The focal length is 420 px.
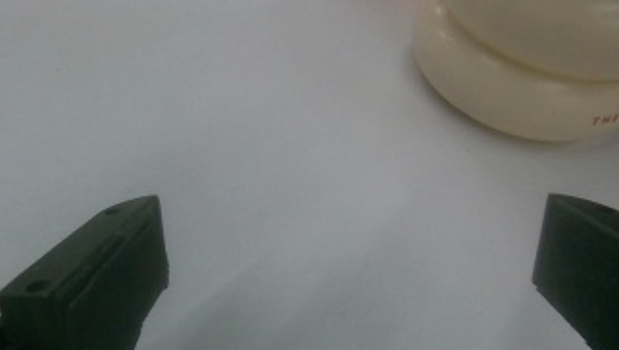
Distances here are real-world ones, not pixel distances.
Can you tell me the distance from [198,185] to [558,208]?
11.2cm

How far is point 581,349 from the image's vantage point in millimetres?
125

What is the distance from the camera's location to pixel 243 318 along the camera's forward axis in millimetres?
122

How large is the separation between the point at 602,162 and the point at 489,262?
7.8 centimetres

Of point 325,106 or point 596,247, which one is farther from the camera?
point 325,106

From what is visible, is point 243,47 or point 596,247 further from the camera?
point 243,47

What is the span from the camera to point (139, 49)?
0.623 ft

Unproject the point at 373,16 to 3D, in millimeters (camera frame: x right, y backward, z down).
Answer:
(34, -222, -84)

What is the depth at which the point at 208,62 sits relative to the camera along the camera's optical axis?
189mm

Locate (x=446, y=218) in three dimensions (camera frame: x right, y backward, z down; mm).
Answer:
(50, -150, 16)

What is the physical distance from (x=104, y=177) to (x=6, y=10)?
11.7 centimetres

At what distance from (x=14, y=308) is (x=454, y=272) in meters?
0.12

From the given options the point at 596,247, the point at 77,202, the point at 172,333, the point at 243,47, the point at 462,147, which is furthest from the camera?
the point at 243,47

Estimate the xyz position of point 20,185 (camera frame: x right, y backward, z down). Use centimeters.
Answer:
(-9.9, -14.2, 0.4)

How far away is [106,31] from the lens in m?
0.20

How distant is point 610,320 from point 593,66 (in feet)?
0.33

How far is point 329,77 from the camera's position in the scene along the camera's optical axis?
0.623ft

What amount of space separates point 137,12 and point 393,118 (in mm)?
135

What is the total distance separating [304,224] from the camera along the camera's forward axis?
0.14m

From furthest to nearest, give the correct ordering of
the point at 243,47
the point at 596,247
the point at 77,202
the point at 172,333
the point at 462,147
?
1. the point at 243,47
2. the point at 462,147
3. the point at 77,202
4. the point at 172,333
5. the point at 596,247

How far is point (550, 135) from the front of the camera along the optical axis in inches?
6.36

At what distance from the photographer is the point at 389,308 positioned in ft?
0.42
